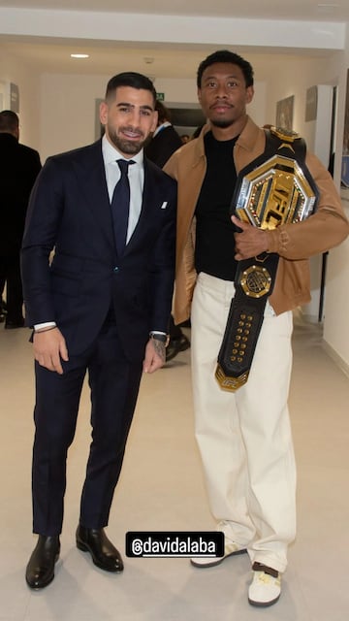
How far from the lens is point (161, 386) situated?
5324mm

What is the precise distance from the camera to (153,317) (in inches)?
109

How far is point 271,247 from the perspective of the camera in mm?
2535

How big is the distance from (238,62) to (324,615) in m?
1.70

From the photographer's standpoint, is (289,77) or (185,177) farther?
(289,77)

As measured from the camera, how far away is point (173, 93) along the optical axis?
12.3 metres

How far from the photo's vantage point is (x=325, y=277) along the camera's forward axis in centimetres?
752

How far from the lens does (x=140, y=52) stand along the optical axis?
9.27 m

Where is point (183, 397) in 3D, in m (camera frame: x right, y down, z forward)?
(0.05, 0.51, 5.10)

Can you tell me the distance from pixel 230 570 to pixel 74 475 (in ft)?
3.51

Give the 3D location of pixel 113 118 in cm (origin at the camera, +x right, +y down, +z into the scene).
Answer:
(-18, -55, 252)

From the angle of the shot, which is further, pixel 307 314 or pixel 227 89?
pixel 307 314

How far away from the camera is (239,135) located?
2641 mm

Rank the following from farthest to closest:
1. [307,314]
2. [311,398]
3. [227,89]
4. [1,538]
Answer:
1. [307,314]
2. [311,398]
3. [1,538]
4. [227,89]

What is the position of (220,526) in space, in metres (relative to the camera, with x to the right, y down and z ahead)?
(0.16, 0.74, 3.01)

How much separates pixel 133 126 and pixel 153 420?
238 cm

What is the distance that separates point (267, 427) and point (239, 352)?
0.83ft

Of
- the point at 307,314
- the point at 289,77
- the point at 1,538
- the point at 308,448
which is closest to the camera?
the point at 1,538

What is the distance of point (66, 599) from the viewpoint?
2.70 meters

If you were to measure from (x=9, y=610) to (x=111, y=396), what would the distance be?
2.32 feet

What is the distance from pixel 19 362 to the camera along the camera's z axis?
5.88 metres

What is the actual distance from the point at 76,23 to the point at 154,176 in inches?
150

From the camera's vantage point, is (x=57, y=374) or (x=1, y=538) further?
(x=1, y=538)
